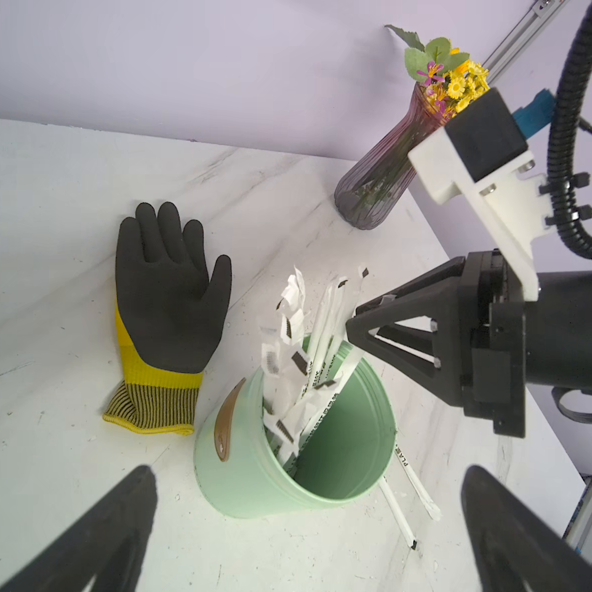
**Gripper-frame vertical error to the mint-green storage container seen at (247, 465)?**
Down by 9.8 cm.

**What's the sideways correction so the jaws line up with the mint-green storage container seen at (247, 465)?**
Left by 4.2 cm.

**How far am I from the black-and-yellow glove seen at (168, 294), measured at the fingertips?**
30.0 cm.

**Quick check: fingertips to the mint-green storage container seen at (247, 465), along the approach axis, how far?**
8.2 cm.

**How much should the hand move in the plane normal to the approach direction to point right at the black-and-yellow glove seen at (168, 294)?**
Left by 15.0 cm, then down by 7.1 cm.

